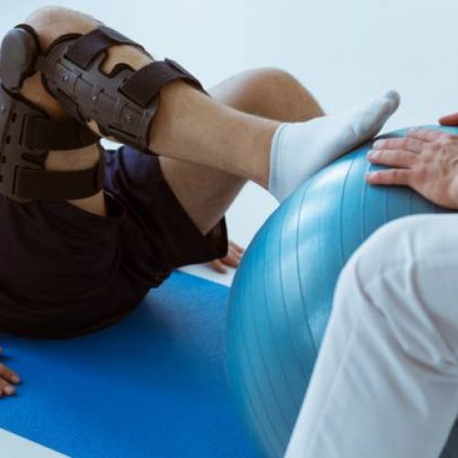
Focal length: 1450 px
How far is the black knee brace near (x=103, y=90) to the velcro strap near (x=59, y=183)?
(1) 0.20 m (2) 0.42 m

(1)

Please estimate how far the spot at (x=220, y=240) lies from the spot at (x=59, y=331).
(1) 0.64 m (2) 0.31 m (3) 0.15 m

(2)

Estimate the real-world distance between the spot at (x=273, y=356) and the white sock near (x=322, y=142).
(1) 0.32 m (2) 0.15 m

(1)

I'd like the distance from the camera to the black knee brace near (x=103, y=90).
(1) 0.99 m (2) 2.14 m

(2)

How far does the white sock lie from the point of view of this shot?
(1) 1.28 m (2) 3.25 m (3) 2.04 m (4) 5.19 m

(3)

Need to know how much deeper the spot at (x=220, y=240) is than the spot at (x=273, y=356).
(1) 0.54 m (2) 0.30 m

(1)

